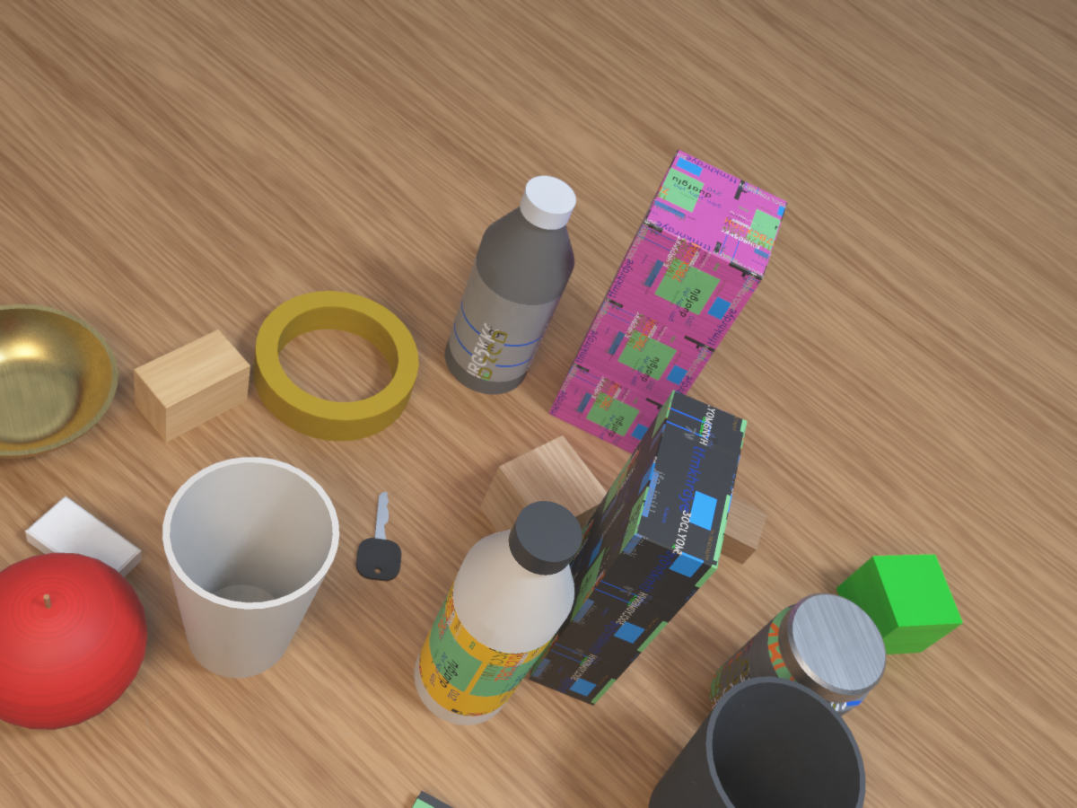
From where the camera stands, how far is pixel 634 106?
0.948 metres

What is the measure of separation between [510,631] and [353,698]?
0.136m

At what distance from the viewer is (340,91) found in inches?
33.57

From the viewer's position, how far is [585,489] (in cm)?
63.6

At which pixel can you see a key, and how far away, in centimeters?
[379, 549], 62.8 centimeters

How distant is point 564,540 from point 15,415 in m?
0.348

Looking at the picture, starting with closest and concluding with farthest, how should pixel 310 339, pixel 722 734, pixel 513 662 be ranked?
1. pixel 513 662
2. pixel 722 734
3. pixel 310 339

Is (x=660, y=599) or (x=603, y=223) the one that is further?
(x=603, y=223)

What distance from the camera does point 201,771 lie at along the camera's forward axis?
0.534m

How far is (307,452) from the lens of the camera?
0.655 m

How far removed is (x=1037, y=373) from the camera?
35.05 inches

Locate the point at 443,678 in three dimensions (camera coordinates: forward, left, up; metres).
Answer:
(0.549, 0.049, -0.141)

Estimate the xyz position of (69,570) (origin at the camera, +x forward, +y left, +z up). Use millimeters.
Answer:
(500, 220, -78)

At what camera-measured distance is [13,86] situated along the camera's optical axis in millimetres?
760

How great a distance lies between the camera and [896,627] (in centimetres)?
64.6

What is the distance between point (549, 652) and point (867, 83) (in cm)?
75.4

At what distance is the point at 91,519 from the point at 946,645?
536mm

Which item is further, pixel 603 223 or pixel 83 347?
pixel 603 223

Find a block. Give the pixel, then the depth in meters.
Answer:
[191,384], 0.616 meters
